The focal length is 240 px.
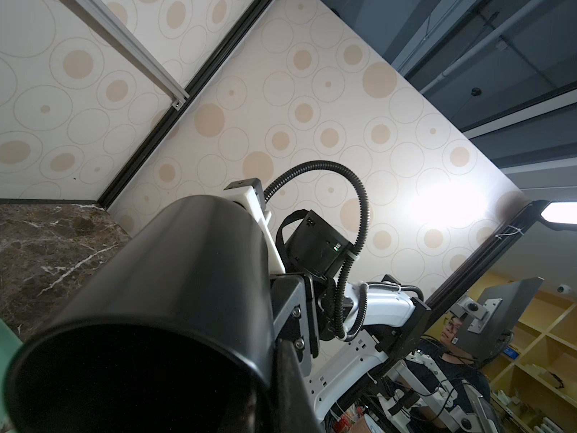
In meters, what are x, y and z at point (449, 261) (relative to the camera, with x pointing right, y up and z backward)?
(0.506, -0.133, -0.824)

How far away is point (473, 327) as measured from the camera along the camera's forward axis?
793 millimetres

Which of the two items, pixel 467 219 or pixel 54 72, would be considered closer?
pixel 54 72

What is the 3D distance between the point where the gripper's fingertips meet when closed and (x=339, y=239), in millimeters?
191

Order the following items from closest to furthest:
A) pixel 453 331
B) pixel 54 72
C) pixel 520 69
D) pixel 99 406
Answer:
pixel 99 406
pixel 54 72
pixel 453 331
pixel 520 69

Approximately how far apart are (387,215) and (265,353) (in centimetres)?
80.9

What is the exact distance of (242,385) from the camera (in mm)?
69

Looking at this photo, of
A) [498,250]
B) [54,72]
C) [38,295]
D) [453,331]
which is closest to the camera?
[38,295]

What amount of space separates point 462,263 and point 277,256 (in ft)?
2.722

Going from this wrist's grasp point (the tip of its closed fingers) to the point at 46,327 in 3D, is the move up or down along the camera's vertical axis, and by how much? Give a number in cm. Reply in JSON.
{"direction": "up", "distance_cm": 2.3}

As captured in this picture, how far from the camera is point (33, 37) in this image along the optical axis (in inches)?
14.52

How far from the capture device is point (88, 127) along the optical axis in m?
0.566

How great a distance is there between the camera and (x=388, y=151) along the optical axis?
80.1 centimetres

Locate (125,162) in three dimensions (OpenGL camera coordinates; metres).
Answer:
(-0.549, 0.169, -0.765)

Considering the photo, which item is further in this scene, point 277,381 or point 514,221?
point 514,221

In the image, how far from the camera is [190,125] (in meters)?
0.793

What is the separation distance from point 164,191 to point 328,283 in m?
0.712

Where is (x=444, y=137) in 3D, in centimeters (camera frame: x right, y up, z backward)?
(47.7, 22.9, -79.9)

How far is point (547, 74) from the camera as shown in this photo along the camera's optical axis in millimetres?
2420

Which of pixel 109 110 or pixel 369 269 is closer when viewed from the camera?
pixel 109 110

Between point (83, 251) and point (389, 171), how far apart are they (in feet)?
2.883

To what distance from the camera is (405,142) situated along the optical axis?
2.624ft

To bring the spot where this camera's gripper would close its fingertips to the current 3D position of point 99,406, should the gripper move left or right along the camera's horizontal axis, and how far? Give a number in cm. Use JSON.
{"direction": "left", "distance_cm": 6.1}

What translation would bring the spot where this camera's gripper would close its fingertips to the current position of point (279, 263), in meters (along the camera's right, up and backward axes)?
(0.000, 0.010, -0.126)

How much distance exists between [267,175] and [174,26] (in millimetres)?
442

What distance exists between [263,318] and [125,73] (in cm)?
70.5

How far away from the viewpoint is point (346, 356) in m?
0.498
